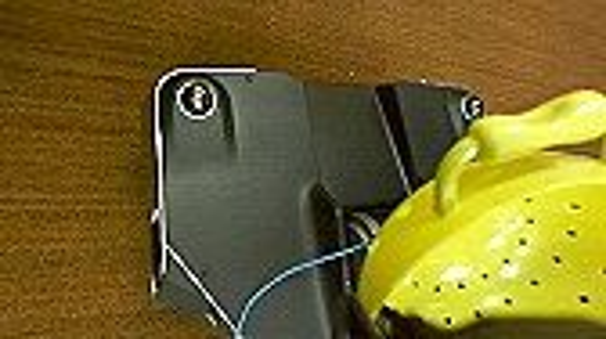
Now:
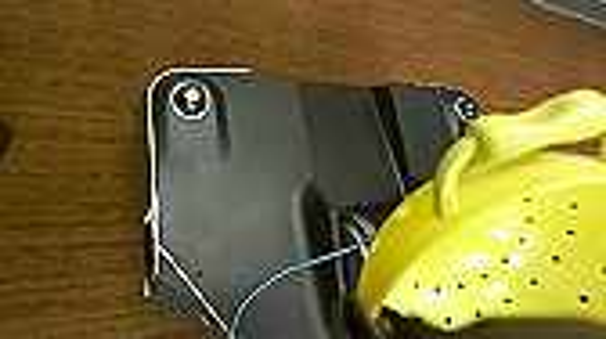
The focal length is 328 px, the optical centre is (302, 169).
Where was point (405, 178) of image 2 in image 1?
[409, 175]
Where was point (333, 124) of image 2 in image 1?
[338, 123]
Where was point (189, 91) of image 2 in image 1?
[196, 92]
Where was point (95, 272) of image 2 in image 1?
[103, 270]
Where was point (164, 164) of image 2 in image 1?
[171, 164]
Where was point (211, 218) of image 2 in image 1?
[218, 217]
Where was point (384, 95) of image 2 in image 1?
[388, 93]
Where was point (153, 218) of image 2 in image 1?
[160, 217]
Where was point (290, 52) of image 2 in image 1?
[294, 50]
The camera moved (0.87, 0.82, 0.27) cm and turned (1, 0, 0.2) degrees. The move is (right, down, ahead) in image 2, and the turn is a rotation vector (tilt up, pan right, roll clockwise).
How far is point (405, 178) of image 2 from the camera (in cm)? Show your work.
In image 1: (409, 175)
Lens distortion: small
Without the rotation = (409, 175) rotated by (-1, 0, -0.2) degrees = (409, 180)
Parallax in x = 409 − 405 = 4 px, too small to triangulate
Depth by eye ≈ 59.1 cm
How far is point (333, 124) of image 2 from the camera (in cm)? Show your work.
In image 1: (338, 123)
Lens distortion: small
Without the rotation = (338, 123) rotated by (-1, 0, -0.2) degrees = (338, 129)
Parallax in x = 338 − 333 = 5 px, too small to triangulate
Depth by eye ≈ 60.0 cm
